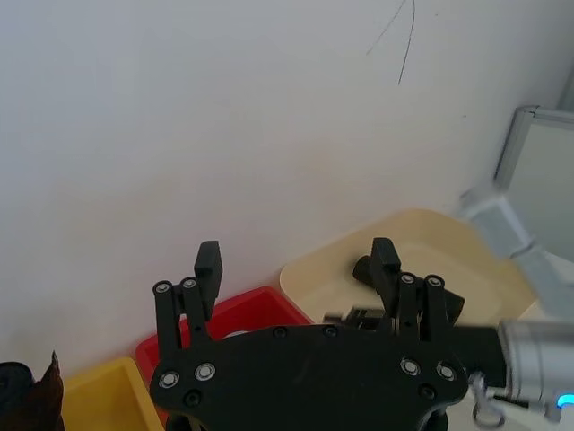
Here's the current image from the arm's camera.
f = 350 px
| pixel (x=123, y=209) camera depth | 33.1 centimetres |
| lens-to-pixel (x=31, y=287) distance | 30.8 centimetres |
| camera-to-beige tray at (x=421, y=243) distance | 68.0 centimetres |
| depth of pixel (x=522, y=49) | 71.3 centimetres |
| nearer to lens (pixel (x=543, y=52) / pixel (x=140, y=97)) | pixel (x=140, y=97) |
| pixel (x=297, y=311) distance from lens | 44.7 centimetres |
